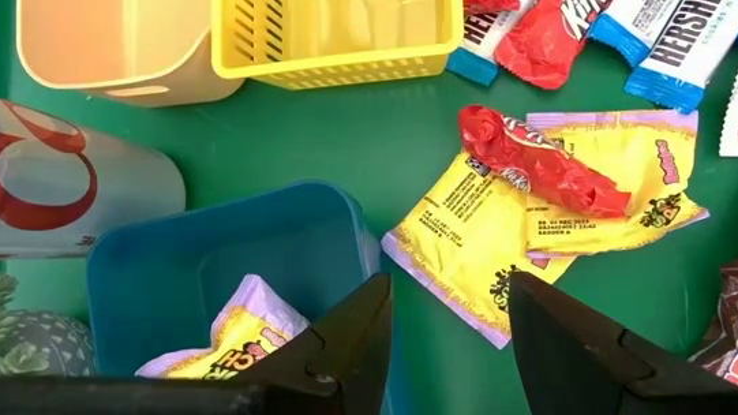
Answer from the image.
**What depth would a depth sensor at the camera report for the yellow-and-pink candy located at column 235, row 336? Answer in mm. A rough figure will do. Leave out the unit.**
203

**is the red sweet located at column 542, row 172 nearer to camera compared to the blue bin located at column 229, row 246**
yes

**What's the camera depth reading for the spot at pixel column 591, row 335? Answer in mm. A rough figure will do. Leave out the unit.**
68

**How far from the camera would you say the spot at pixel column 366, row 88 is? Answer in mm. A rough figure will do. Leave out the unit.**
247

